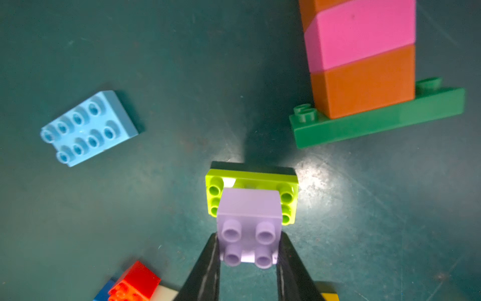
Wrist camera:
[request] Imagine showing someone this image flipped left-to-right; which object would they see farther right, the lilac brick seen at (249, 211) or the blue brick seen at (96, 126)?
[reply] the blue brick
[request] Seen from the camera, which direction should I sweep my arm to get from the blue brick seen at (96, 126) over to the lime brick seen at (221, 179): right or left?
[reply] right
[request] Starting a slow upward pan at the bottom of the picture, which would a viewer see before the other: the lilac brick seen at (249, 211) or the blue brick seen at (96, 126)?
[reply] the lilac brick
